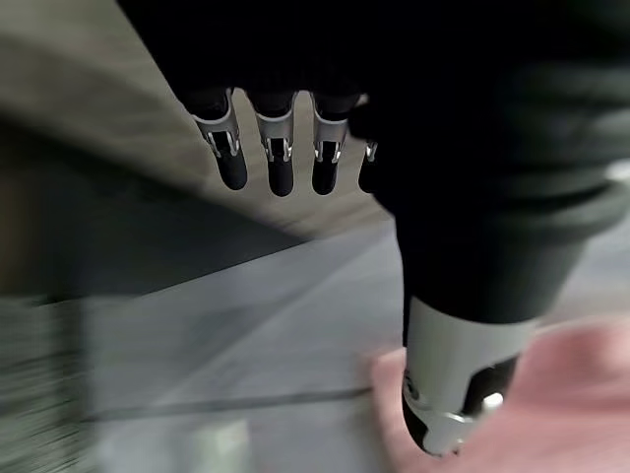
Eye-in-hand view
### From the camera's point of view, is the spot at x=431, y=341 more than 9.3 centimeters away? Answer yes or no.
Yes

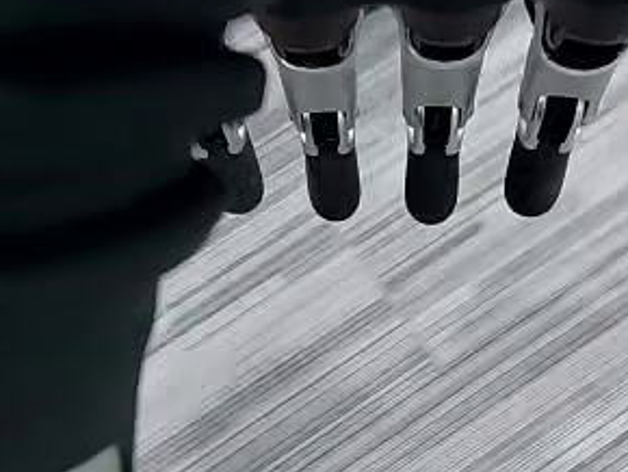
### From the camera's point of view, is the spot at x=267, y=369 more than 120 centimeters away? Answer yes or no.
No

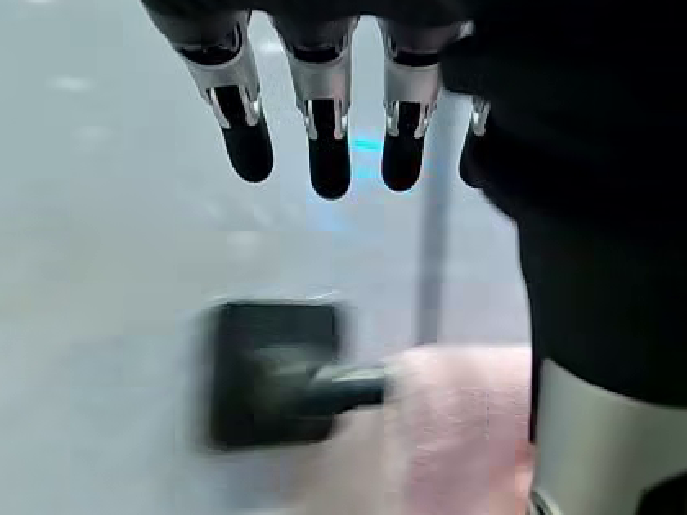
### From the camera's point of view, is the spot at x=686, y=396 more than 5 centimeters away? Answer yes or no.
Yes

